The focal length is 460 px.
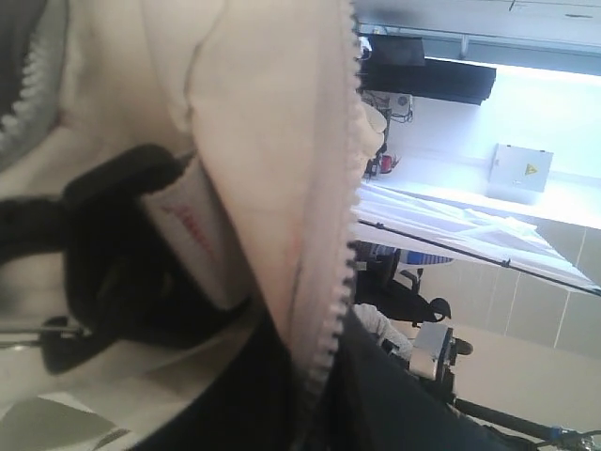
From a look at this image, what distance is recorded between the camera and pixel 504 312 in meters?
2.767

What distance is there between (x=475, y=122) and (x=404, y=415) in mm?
2996

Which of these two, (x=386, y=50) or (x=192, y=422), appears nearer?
(x=192, y=422)

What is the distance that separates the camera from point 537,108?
8.977 feet

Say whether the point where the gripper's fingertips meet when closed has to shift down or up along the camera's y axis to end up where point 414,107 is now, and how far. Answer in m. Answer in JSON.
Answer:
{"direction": "up", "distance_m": 0.638}

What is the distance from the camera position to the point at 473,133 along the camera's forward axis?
9.284ft

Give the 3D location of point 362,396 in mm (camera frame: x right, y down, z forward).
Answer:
(10, 30, 74)

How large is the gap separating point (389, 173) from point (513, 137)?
749 millimetres

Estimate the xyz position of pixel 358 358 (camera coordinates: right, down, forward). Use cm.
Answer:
(1.1, 2.8, 8.5)

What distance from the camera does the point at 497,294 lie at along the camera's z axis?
2773 mm

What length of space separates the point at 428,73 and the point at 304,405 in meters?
2.756

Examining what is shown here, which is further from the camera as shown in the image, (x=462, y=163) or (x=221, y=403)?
(x=462, y=163)

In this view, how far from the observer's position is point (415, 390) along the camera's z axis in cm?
7.8

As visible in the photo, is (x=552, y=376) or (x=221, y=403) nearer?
(x=221, y=403)

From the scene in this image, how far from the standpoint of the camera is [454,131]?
2853 millimetres

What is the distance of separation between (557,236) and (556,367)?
2.505ft

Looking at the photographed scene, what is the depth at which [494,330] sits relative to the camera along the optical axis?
2777 mm

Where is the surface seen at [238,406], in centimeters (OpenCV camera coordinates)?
(-0.9, 3.1, 7.1)

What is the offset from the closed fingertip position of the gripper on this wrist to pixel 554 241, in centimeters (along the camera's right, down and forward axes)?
(150.8, 18.2, 264.0)

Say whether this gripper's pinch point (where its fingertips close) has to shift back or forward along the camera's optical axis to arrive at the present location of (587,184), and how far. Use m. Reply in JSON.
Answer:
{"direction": "forward", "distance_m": 2.593}

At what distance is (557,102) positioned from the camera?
271.1 centimetres

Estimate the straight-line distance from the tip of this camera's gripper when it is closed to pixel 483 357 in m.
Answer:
3.013

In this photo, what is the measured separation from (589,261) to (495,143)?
87.0 cm

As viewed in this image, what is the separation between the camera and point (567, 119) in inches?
106.49

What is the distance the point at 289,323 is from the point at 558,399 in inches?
127.17
